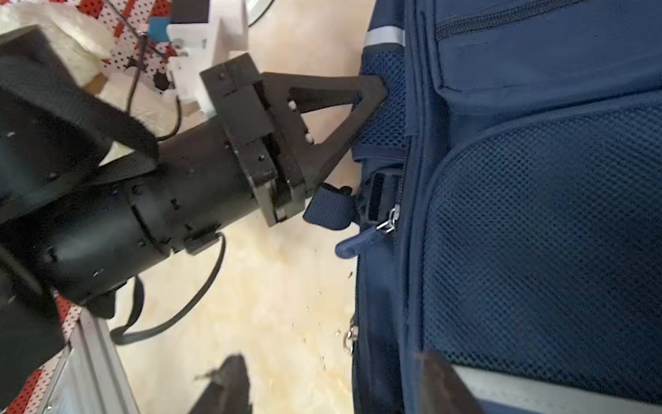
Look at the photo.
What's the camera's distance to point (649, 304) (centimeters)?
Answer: 13.6 cm or so.
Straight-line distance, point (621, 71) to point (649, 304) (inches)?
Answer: It comes to 3.2 in.
